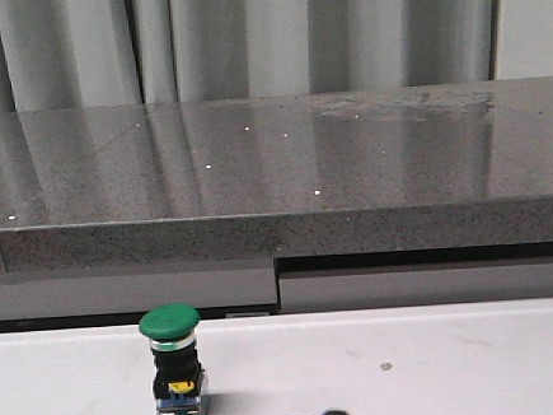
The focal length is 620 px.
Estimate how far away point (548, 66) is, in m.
1.074
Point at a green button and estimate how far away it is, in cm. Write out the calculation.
Position in the image: (172, 321)
Edge pixels: (139, 326), (199, 318)
Span in pixels = sqrt((199 - 139)^2 + (326 - 318)^2) = 61 px
Real span ≈ 3.8 cm
Distance from the camera = focal length * real span / span in pixels = 620 * 3.8 / 61 = 38.6 cm
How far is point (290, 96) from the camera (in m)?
1.062
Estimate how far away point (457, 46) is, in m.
1.081
